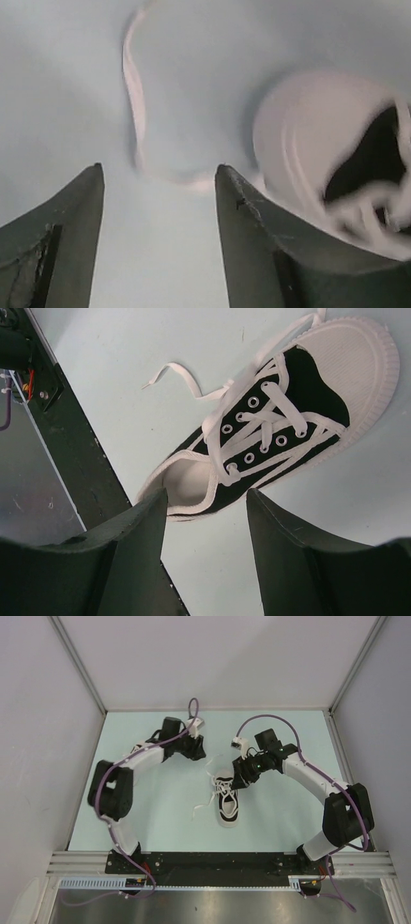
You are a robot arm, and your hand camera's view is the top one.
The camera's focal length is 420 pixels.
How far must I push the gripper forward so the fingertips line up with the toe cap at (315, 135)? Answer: 0.059 m.
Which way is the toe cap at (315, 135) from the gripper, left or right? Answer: Right.
